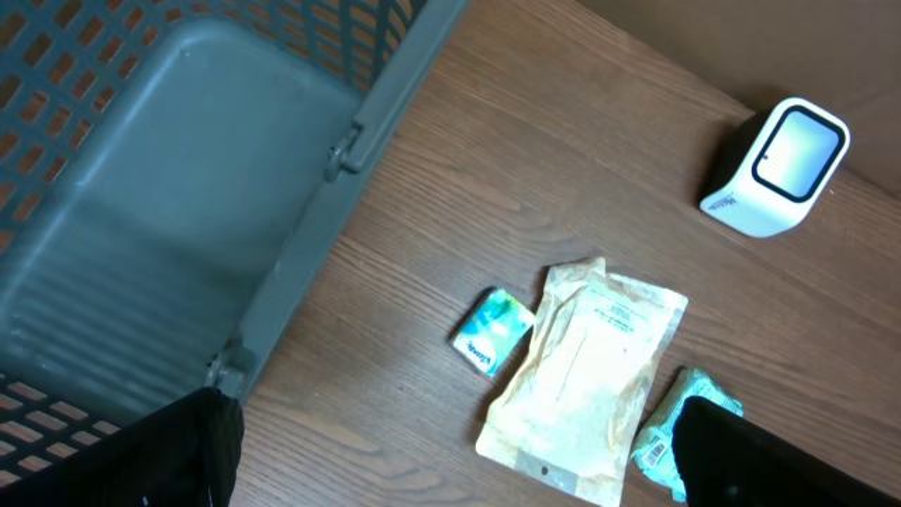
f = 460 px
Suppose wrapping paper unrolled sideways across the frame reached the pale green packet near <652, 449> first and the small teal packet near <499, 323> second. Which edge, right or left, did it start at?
Right.
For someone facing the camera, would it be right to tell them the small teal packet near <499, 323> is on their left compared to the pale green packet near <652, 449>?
No.
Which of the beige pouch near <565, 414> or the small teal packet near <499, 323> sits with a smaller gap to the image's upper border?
The small teal packet.
